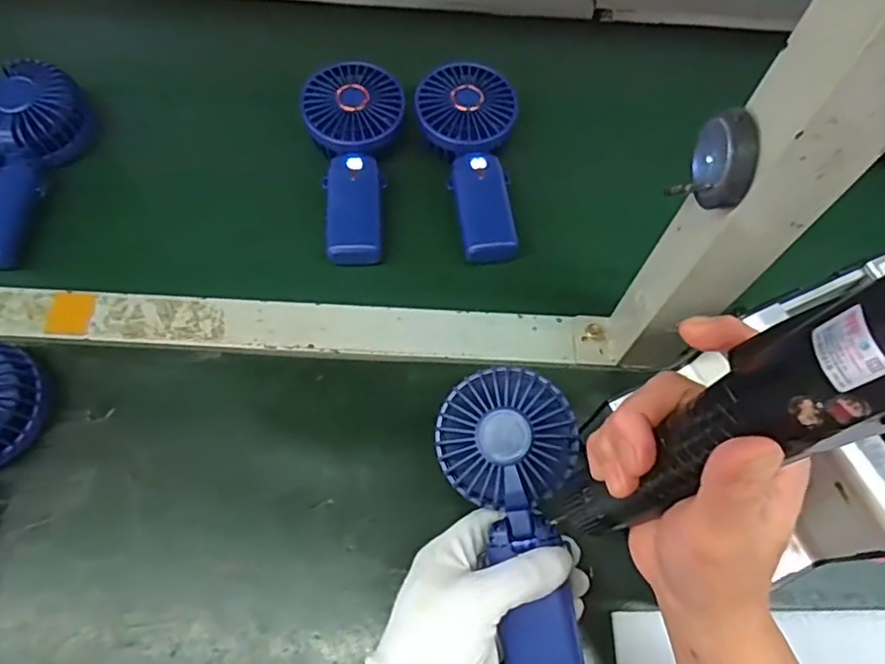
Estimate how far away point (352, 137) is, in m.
0.48
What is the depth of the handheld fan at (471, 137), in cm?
50.9
